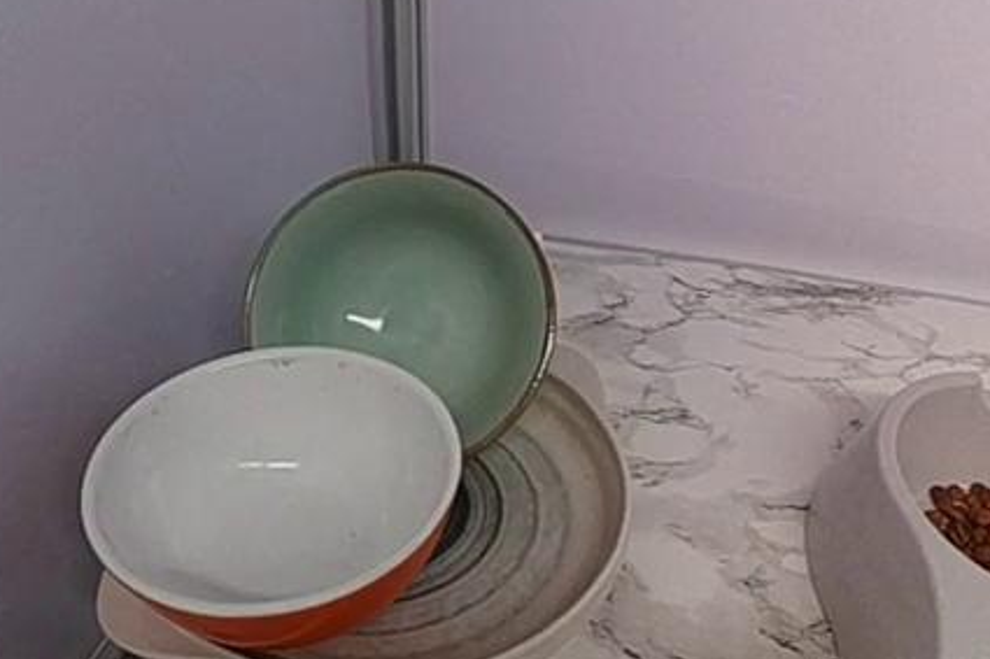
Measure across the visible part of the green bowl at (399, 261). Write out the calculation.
True size ≈ 11.7 cm
Edge pixels: (281, 223), (551, 354)
Apparent size = √((551 − 281)² + (354 − 223)²) = 300 px
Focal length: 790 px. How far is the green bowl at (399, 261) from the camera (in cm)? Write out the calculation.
Distance from the camera = focal length × true size / apparent size = 790 × 11.7 / 300 = 30.8 cm
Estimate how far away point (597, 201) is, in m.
0.522
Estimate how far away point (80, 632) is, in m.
0.272
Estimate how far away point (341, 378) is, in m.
0.271
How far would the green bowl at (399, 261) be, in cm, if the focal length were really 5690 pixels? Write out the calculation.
Distance from the camera = focal length × true size / apparent size = 5690 × 11.7 / 300 = 221.9 cm
